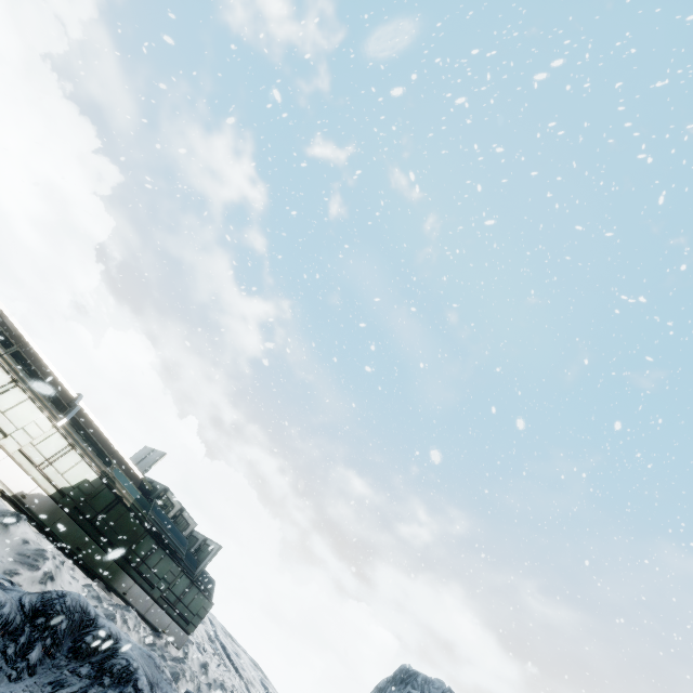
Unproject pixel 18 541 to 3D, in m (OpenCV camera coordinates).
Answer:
(-10.69, 6.38, 11.31)

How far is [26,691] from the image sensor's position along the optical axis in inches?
135

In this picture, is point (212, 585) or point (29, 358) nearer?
point (29, 358)

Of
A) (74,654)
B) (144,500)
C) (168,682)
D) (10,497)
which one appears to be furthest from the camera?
(144,500)

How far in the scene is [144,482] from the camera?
69.7ft

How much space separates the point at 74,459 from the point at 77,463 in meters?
0.26

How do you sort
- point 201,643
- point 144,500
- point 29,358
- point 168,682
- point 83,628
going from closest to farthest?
point 83,628
point 168,682
point 29,358
point 144,500
point 201,643

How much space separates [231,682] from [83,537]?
74.1 ft

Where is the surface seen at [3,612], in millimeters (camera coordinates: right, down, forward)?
(-3688, 2860, 3729)

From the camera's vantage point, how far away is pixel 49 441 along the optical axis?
50.4 feet

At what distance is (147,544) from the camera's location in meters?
18.4

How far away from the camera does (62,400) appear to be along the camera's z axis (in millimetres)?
16672

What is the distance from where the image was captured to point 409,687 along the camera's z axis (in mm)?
29844

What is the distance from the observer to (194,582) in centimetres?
2031

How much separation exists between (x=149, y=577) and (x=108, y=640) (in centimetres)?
1801

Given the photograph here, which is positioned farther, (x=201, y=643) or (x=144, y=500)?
(x=201, y=643)

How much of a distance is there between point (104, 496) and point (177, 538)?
4937 mm

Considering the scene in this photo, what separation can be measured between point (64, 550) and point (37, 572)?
618 cm

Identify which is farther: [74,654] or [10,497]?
[10,497]

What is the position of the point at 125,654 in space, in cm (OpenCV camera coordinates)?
(-279, 389, 437)

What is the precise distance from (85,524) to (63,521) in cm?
93

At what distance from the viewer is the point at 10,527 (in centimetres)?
1135

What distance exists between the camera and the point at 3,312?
1658cm
